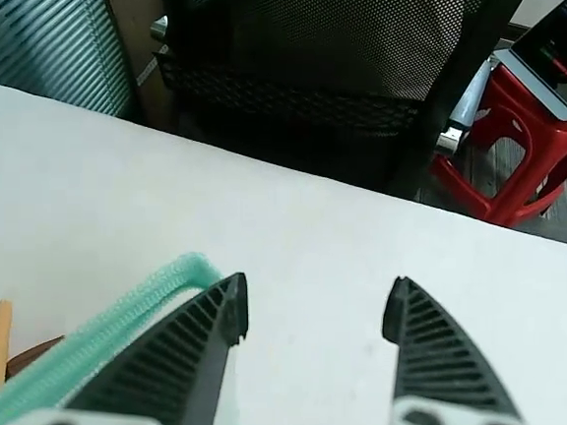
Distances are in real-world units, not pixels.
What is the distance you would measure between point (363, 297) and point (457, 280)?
8.3 centimetres

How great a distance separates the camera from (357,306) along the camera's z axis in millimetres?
368

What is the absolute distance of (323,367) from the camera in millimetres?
341

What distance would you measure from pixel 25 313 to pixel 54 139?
17.6cm

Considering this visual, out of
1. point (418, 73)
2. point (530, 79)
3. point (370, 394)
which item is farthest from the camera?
point (530, 79)

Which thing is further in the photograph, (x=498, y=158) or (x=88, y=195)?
(x=498, y=158)

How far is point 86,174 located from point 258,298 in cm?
20.2

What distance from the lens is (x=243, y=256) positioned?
38.5cm

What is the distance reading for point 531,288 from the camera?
389mm

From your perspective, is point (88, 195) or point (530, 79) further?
point (530, 79)

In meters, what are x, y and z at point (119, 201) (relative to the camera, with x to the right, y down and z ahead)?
(-0.149, -0.010, 0.403)

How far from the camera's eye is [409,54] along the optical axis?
1.674 ft

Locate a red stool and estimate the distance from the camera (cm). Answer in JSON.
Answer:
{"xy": [537, 131], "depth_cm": 103.3}

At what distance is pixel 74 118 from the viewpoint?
0.446 meters

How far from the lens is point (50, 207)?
393 millimetres

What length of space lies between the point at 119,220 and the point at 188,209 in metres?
0.061

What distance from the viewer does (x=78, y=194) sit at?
403 millimetres

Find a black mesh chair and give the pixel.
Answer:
[331,72]

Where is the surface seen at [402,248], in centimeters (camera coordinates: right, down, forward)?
(10.4, 3.2, 39.9)
